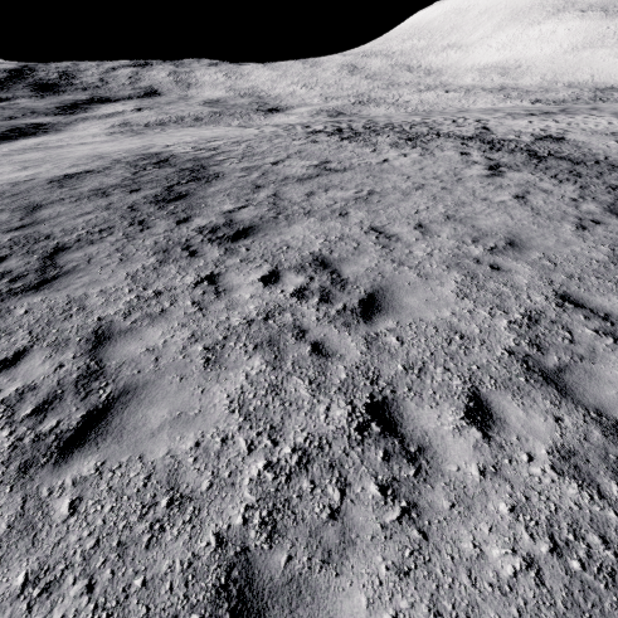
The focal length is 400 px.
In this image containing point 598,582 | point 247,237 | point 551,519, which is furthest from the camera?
point 247,237

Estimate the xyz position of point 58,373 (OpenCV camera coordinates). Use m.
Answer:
(-3.18, 0.80, 4.92)

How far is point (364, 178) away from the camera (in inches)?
552

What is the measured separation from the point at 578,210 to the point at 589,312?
5.58 metres

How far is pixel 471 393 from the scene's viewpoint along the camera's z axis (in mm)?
4717

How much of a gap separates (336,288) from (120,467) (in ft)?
13.9

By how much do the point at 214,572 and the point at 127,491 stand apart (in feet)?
3.64

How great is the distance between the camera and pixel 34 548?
3.12 m

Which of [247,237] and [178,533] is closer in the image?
[178,533]

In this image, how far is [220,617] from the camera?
2786mm

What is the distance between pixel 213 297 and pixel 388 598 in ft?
15.7

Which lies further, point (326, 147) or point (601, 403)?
point (326, 147)

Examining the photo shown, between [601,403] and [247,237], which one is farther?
[247,237]

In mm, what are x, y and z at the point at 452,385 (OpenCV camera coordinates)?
(1638, 873, 4820)

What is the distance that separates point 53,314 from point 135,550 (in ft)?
14.6

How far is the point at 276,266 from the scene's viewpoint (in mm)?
7642

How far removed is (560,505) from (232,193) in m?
11.3

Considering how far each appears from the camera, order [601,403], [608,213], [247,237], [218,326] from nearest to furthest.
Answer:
[601,403], [218,326], [247,237], [608,213]

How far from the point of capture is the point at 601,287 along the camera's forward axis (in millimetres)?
6931

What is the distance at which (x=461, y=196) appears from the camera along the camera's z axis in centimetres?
1169

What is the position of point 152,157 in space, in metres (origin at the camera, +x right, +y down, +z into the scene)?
(-7.67, -7.42, 18.94)

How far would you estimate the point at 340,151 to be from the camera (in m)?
19.2

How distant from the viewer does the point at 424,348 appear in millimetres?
5439
